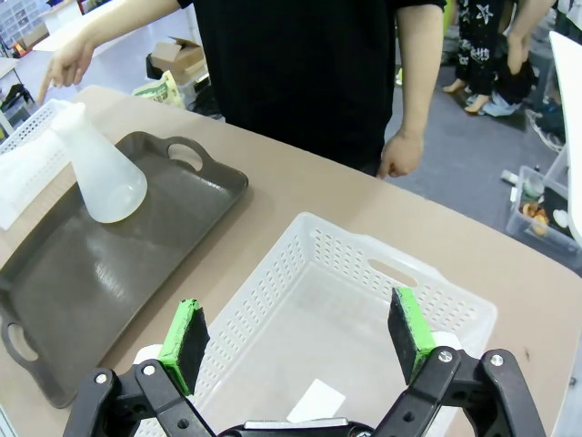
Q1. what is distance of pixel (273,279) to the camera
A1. ~32.6cm.

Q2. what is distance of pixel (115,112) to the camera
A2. ~63.5cm.

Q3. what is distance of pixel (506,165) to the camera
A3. ~166.8cm.

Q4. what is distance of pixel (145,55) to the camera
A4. ~282.8cm.

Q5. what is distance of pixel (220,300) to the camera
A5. ~36.5cm.

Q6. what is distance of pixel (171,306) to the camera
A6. ~36.5cm.

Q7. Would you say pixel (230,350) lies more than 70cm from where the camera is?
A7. No.

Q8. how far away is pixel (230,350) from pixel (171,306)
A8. ~10.3cm.

